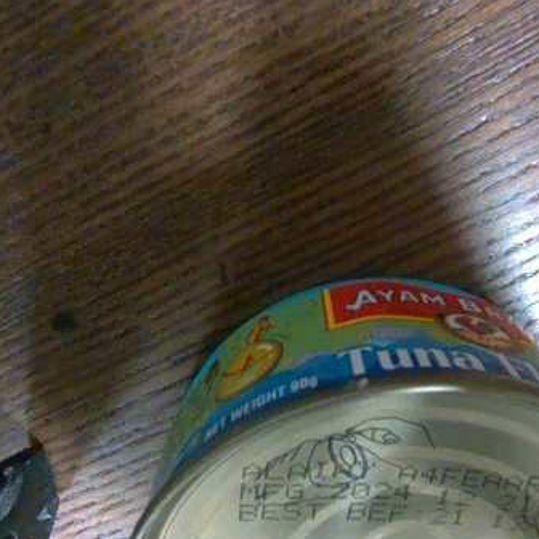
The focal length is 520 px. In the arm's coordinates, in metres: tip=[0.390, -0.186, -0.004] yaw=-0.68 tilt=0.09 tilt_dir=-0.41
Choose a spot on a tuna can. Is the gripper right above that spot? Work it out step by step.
Tuna can: pixel (392, 446)
Spot straight below the gripper: (322, 450)
Error right in the picture: about 0.006 m
Error up in the picture: about 0.029 m
Picture right, in the arm's axes = (cos(yaw), sin(yaw)) = (cos(-0.68), sin(-0.68)) = (0.778, -0.629)
Picture up, in the arm's axes = (-sin(yaw), cos(yaw)) = (0.629, 0.778)
Move = error right * picture right + error up * picture up = 0.006 * (0.778, -0.629) + 0.029 * (0.629, 0.778) = (0.023, 0.019) m
Target = tip + move = (0.390, -0.186) + (0.023, 0.019) = (0.413, -0.167) m
Length of the move = sqrt(0.023^2 + 0.019^2) = 0.030 m
Lined up (within 0.02 m)? 0.030 >= 0.02, so no
